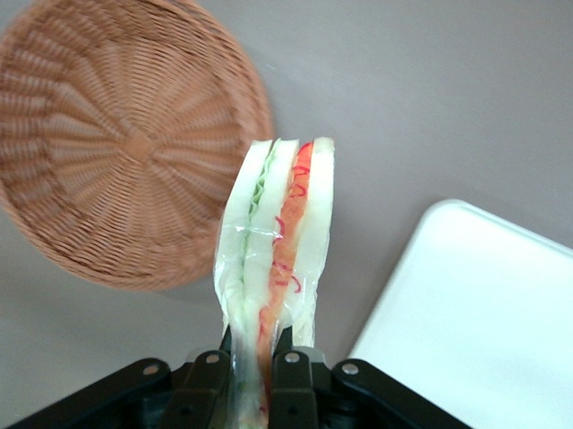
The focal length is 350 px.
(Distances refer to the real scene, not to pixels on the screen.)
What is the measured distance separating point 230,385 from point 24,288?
0.44 metres

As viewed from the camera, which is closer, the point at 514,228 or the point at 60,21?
the point at 60,21

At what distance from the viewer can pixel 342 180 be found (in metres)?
0.38

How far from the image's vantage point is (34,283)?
426mm

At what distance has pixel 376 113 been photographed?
36.5cm

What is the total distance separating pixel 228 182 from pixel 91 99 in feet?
0.56

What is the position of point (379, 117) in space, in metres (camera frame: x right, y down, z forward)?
(0.095, -0.108, 0.366)

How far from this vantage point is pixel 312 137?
1.225 ft

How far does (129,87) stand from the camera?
1.180 ft

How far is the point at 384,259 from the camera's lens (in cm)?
39.6

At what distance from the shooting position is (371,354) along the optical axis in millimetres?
418

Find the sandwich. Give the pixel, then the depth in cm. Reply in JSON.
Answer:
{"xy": [276, 241], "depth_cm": 14.4}

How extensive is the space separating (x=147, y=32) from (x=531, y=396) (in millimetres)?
593

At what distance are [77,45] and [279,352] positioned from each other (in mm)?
377

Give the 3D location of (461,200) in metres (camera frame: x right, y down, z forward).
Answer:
(0.189, -0.020, 0.378)

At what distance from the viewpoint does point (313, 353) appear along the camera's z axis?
0.413 feet

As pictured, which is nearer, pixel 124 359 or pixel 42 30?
pixel 42 30

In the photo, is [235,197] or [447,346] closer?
[235,197]
